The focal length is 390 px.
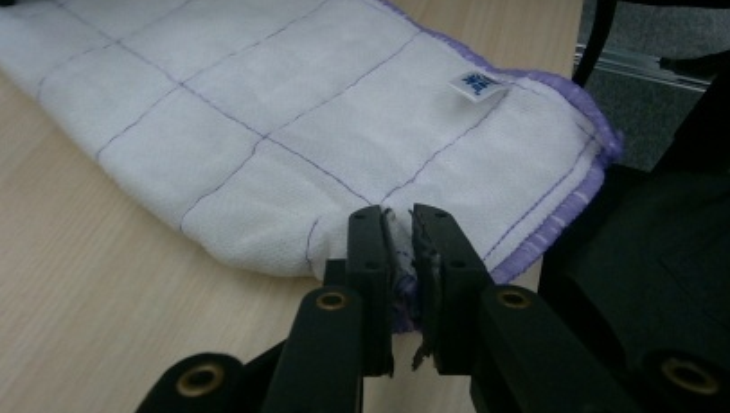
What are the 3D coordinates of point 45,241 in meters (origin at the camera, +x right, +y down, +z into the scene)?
(-0.108, 0.012, 0.131)

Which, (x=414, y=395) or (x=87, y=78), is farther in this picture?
(x=87, y=78)

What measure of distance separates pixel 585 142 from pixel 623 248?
108 millimetres

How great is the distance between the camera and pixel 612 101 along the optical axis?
1.01 m

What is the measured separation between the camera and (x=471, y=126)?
4.93 inches

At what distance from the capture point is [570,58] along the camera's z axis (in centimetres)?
17.5

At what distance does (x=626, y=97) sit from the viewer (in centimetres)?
101.8

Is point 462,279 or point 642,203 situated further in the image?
point 642,203

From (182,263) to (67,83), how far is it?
0.285 feet

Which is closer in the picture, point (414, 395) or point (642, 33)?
point (414, 395)

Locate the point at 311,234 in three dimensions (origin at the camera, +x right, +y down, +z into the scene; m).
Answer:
(-0.014, 0.007, 0.103)

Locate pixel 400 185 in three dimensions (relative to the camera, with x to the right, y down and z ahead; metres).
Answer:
(0.010, -0.006, 0.113)

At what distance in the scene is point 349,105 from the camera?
13.4cm

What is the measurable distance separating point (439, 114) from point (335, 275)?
0.07m

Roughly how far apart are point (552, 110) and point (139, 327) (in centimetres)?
14.5

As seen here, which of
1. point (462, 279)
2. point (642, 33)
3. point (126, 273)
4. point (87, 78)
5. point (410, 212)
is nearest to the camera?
point (462, 279)

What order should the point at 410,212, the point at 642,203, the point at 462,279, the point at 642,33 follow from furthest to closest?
the point at 642,33 → the point at 642,203 → the point at 410,212 → the point at 462,279

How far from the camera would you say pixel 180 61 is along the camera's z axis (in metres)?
0.15

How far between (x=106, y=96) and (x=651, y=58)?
1343mm

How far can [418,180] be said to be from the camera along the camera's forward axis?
0.11 m

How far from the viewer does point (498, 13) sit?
189 millimetres

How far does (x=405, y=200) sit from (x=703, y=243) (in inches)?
6.99

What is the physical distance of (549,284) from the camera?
18.8 cm
